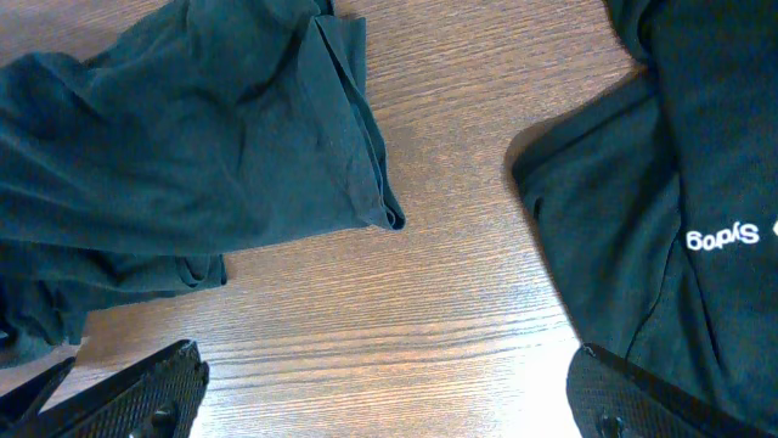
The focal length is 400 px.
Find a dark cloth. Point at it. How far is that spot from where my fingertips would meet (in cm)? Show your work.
Where the fingertips would meet: pixel (384, 362), depth ~ 9.5 cm
Dark cloth: pixel (192, 146), depth ~ 27.3 cm
Ahead = object depth - fingertip depth = 27.3 - 9.5 = 17.8 cm
Right of the fingertips ~ -13.4 cm
Down from the fingertips ~ -8.4 cm
Distance = sqrt(ahead**2 + right**2 + down**2) = sqrt(17.8**2 + (-13.4)**2 + (-8.4)**2) = 23.8 cm
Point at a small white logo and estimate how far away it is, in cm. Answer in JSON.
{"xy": [744, 232], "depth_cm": 23.3}
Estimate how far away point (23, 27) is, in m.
0.307
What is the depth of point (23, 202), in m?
0.276
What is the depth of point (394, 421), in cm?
28.7
